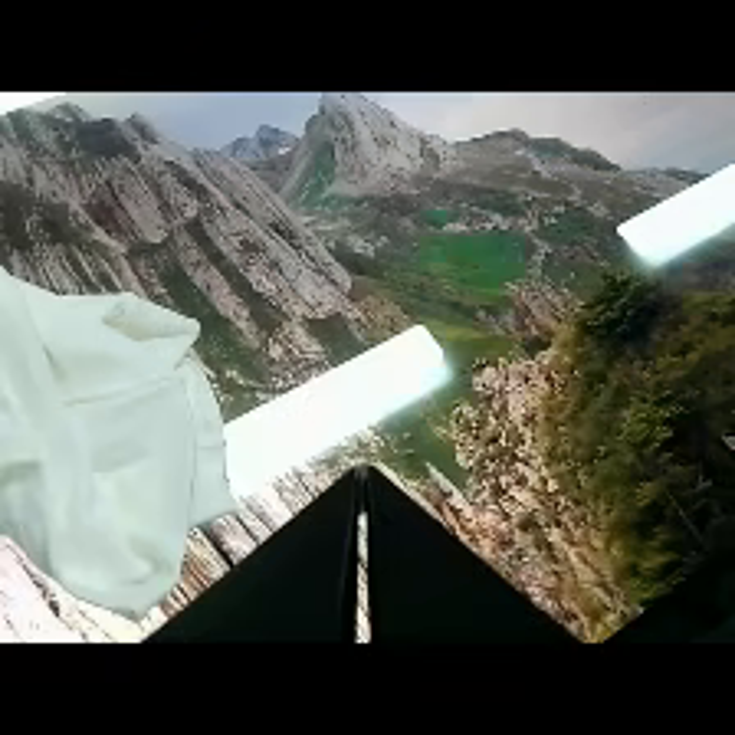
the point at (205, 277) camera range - 68.5 cm
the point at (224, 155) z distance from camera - 74.6 cm
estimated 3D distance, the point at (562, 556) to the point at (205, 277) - 37.3 cm
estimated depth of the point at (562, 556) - 59.3 cm
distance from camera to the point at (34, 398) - 58.1 cm
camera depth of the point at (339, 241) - 71.5 cm
